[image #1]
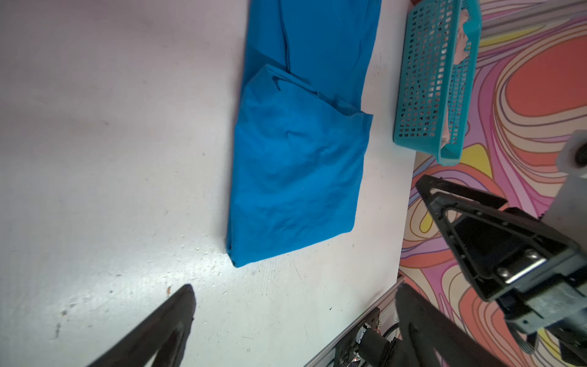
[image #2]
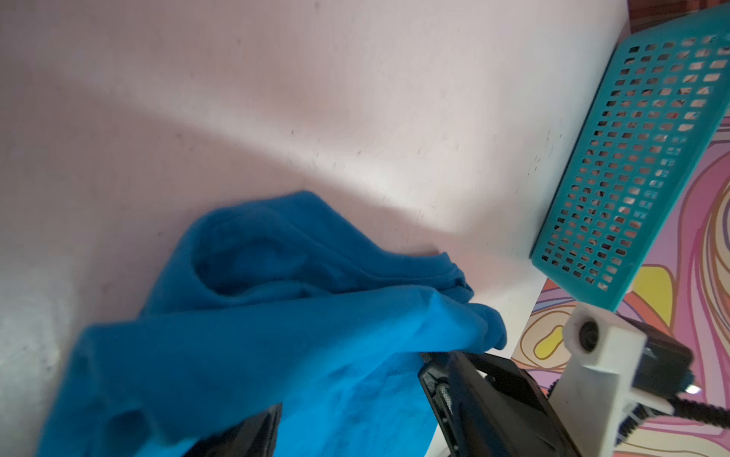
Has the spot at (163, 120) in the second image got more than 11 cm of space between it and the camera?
No.
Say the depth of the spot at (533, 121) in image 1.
50.9 cm.
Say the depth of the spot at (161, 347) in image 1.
7.9 cm.
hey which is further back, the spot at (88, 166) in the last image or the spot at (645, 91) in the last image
The spot at (645, 91) in the last image.
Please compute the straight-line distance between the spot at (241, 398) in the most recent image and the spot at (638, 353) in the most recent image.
21.3 cm.
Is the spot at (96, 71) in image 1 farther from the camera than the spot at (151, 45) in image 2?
Yes.
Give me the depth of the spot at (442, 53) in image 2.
13.0 cm.
